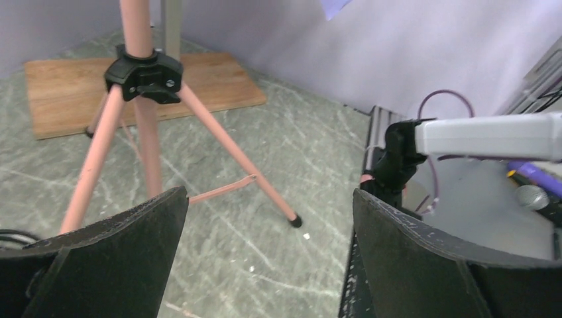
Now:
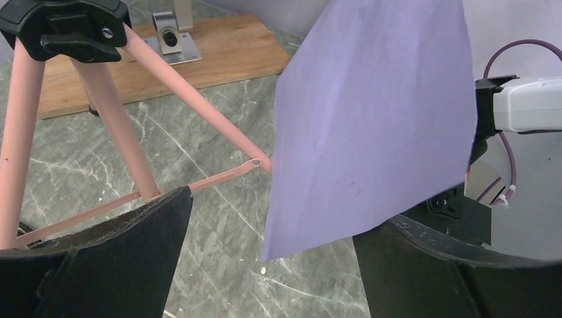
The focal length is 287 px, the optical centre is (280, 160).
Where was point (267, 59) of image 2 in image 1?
[242, 93]
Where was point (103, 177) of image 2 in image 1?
[102, 193]
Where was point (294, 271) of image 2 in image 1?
[277, 268]
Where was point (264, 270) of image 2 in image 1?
[252, 268]
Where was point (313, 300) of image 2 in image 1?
[293, 290]
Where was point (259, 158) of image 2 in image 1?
[256, 174]
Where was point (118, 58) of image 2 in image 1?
[179, 101]
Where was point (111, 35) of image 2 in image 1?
[172, 84]
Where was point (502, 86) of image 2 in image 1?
[422, 121]
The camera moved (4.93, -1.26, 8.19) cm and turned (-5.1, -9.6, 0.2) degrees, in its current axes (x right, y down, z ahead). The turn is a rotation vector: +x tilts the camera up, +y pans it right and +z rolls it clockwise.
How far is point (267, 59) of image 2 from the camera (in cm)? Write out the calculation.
In image 1: (242, 93)
Lens distortion: small
Corrected for the turn = (242, 93) rotated by (5.1, 9.6, -0.2) degrees = (290, 66)
Parallax in x = 290 - 267 = 23 px
Pixels from centre = 290 - 280 = 10 px
Depth = (focal length × move right - pixels from centre × move ahead) / parallax = (287 × 4.93 - 10 × 8.19) / 23 = (1414.91 - 81.9) / 23 = 1333.01 / 23 = 58.0 cm
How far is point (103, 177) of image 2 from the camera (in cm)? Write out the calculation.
In image 1: (102, 193)
Lens distortion: small
Corrected for the turn = (102, 193) rotated by (5.1, 9.6, -0.2) degrees = (164, 166)
Parallax in x = 164 - 103 = 61 px
Pixels from centre = 164 - 280 = -116 px
Depth = (focal length × move right - pixels from centre × move ahead) / parallax = (287 × 4.93 - (-116) × 8.19) / 61 = (1414.91 - (-950.04)) / 61 = 2364.95 / 61 = 38.8 cm
